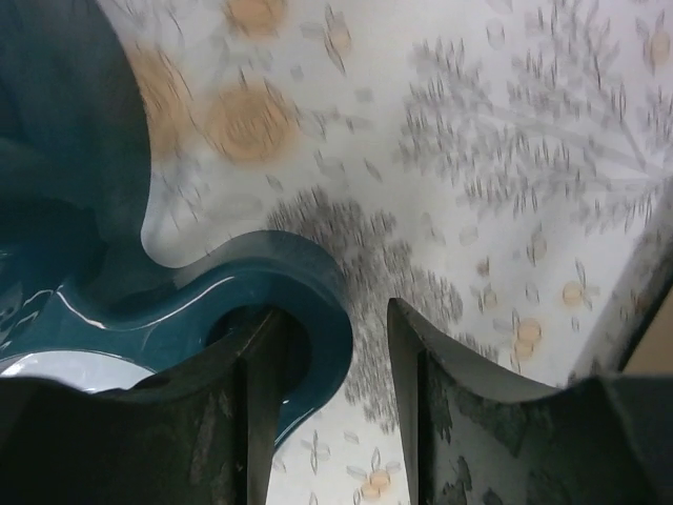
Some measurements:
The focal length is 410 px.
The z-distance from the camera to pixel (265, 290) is 12.5 centimetres.
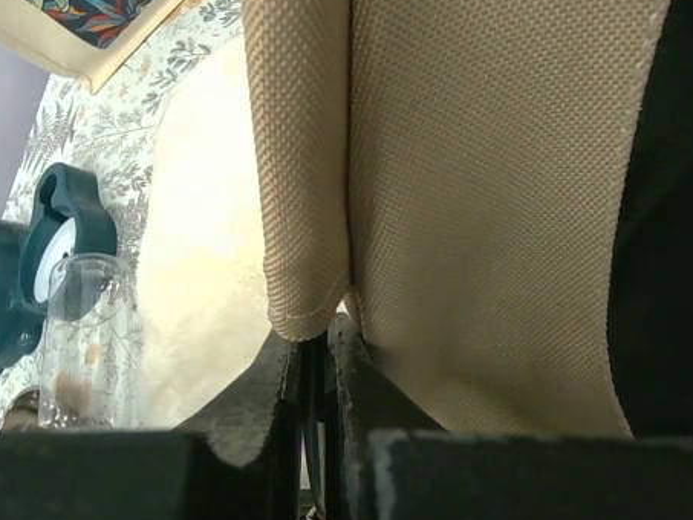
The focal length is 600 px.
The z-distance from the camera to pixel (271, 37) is 8.0 centimetres.
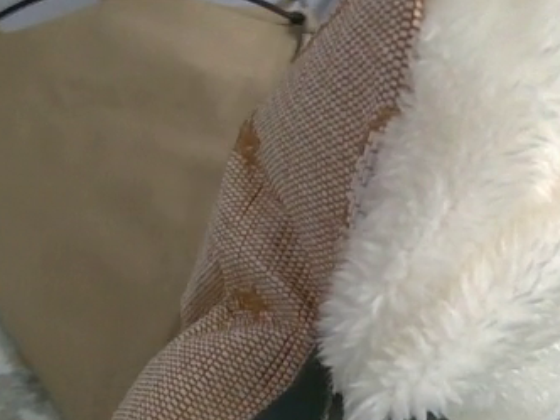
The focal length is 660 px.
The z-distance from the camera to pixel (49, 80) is 59.4 centimetres.
